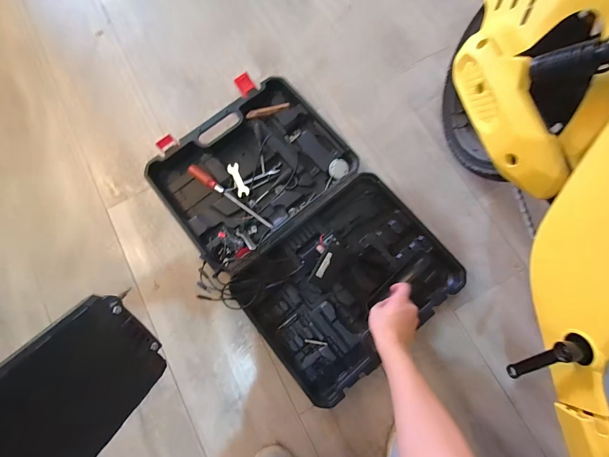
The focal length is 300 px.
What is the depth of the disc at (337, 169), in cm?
71.6
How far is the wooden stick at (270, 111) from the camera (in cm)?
74.6
